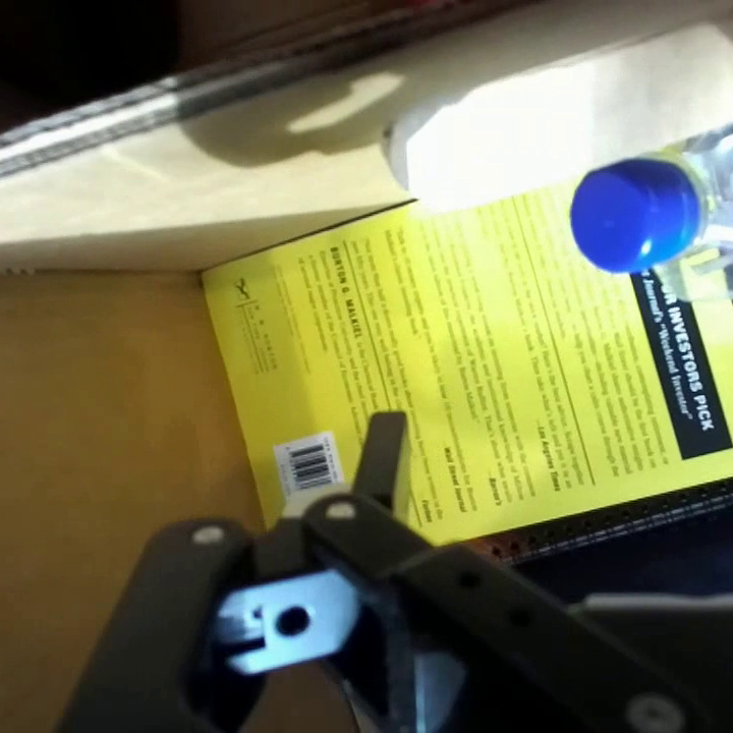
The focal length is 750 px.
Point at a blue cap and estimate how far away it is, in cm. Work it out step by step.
Pixel: (635, 212)
Edge pixels: (574, 236), (696, 192)
Size in pixels = √((696 - 574)² + (236 - 192)²) = 130 px
Real size ≈ 3.3 cm
Depth = focal length · real size / size in pixels = 750 · 3.3 / 130 = 19.0 cm
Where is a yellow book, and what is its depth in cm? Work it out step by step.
Pixel: (567, 380)
Edge pixels: (239, 419), (731, 304)
Size in pixels = √((731 - 239)² + (419 - 304)²) = 505 px
Real size ≈ 20.6 cm
Depth = focal length · real size / size in pixels = 750 · 20.6 / 505 = 30.6 cm
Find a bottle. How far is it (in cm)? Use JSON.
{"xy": [730, 212], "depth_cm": 20.3}
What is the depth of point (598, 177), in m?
0.188
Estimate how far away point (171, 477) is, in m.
0.245
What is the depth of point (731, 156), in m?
0.202
